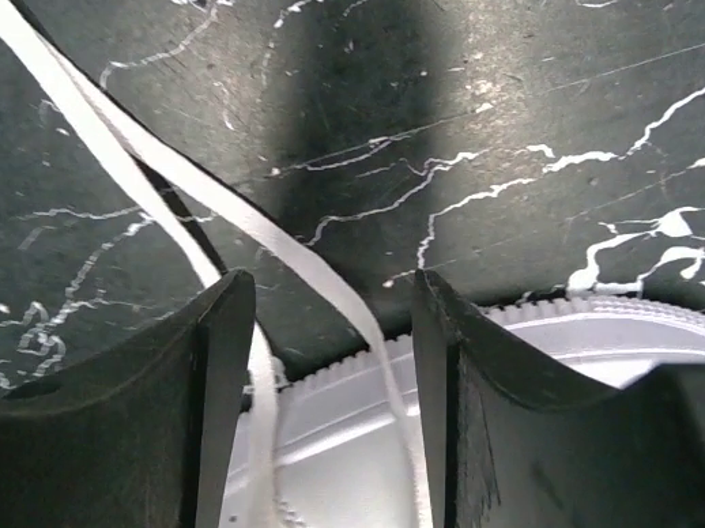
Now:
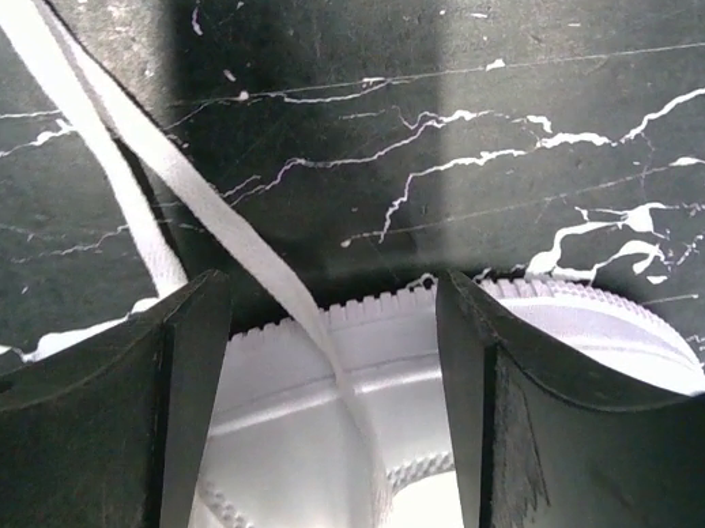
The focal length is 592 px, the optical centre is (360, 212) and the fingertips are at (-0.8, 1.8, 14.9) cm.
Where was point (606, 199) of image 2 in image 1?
[630, 210]
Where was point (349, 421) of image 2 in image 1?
[402, 441]
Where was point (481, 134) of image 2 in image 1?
[486, 169]
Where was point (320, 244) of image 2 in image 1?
[366, 287]
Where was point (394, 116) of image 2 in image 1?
[403, 167]
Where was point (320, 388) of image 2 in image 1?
[380, 413]
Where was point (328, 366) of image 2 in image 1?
[386, 393]
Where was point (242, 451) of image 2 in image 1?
[310, 473]
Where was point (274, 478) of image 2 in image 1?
[338, 495]
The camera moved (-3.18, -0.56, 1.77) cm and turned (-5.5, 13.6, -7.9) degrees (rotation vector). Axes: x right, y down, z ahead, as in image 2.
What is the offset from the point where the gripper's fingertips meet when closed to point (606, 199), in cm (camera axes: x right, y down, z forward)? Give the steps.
Match in image 1: (630, 210)
Lens distortion: small
With the camera's turn undone = (630, 210) rotated by (5.5, -13.6, 7.9) degrees = (477, 180)
Disparity in x = 477 − 606 = -129 px
Pixels from centre = 477 − 360 = 117 px
Depth = (focal length × move right − pixels from centre × move ahead) ÷ disparity = (592 × (-3.18) − 117 × 1.77) ÷ (-129) = (-1882.56 − 207.09) ÷ (-129) = -2089.65 ÷ (-129) = 16.2 cm
Right of the camera = (x − centre x) × depth ÷ focal length = (606 − 360) × 16.2 ÷ 592 = 6.7 cm
Down from the camera = (y − centre y) × depth ÷ focal length = (199 − 212) × 16.2 ÷ 592 = -0.4 cm
From the fingertips = (right, down, depth) − fingertips = (6.7, -0.4, 16.2) − (-0.8, 1.8, 14.9) = (7.5, -2.2, 1.3) cm
Would the fingertips close on that exact spot? no
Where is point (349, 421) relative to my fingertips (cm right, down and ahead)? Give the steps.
Match in image 1: (402, 441)
Lens distortion: small
With the camera's turn undone = (402, 441) rotated by (5.5, -13.6, 7.9) degrees = (234, 375)
Disparity in x = 234 − 349 = -115 px
Pixels from centre = 234 − 360 = -126 px
Depth = (focal length × move right − pixels from centre × move ahead) ÷ disparity = (592 × (-3.18) − (-126) × 1.77) ÷ (-115) = (-1882.56 − (-223.02)) ÷ (-115) = -1659.54 ÷ (-115) = 14.4 cm
Right of the camera = (x − centre x) × depth ÷ focal length = (349 − 360) × 14.4 ÷ 592 = -0.3 cm
Down from the camera = (y − centre y) × depth ÷ focal length = (421 − 212) × 14.4 ÷ 592 = 5.1 cm
From the fingertips = (right, down, depth) − fingertips = (-0.3, 5.1, 14.4) − (-0.8, 1.8, 14.9) = (0.5, 3.3, -0.5) cm
Would the fingertips close on that exact spot? maybe
